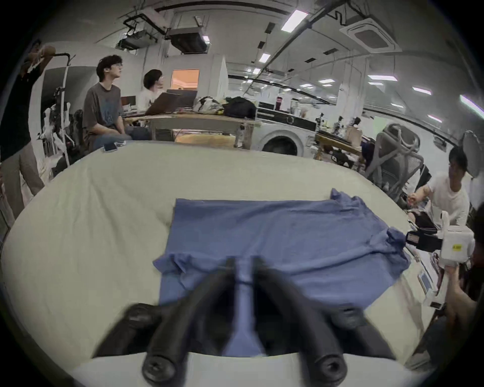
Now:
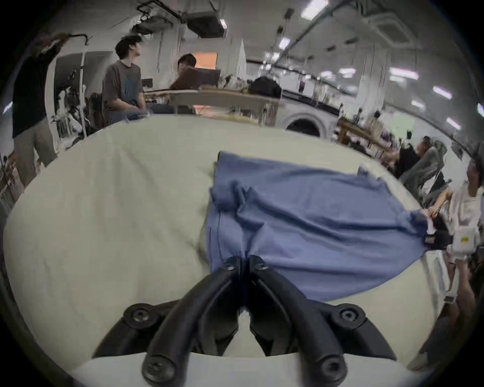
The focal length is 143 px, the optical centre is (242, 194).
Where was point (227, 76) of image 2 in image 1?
[202, 98]
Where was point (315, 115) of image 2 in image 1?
[292, 131]
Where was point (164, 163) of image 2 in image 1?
[129, 209]
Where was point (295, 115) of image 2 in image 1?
[271, 134]
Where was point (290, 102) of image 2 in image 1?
[266, 122]
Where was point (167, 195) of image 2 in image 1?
[130, 247]
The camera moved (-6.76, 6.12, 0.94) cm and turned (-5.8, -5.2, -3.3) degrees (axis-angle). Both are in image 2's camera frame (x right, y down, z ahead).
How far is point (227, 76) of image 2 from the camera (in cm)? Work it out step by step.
Match in image 1: (202, 98)
Lens distortion: too large to triangulate
Depth ≈ 87.3 cm
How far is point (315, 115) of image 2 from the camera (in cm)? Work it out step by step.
Match in image 1: (292, 131)
Lens distortion: too large to triangulate
Depth ≈ 101.6 cm
